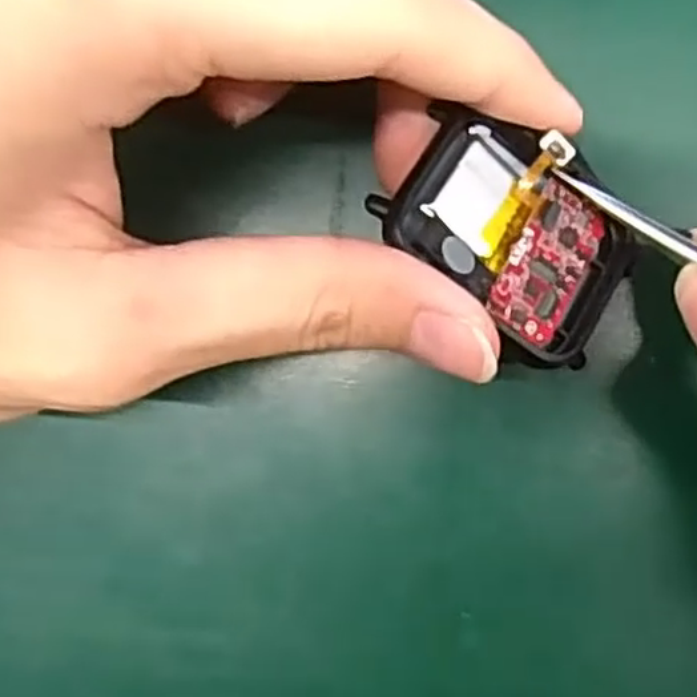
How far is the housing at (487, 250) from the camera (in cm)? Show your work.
Edge pixels: (423, 151), (599, 322)
Actual size: about 4.4 cm
Size in pixels = sqrt((599 - 423)^2 + (322 - 151)^2) = 245 px
Focal length: about 890 px
Distance from the camera = focal length * actual size / size in pixels = 890 * 4.4 / 245 = 16.0 cm
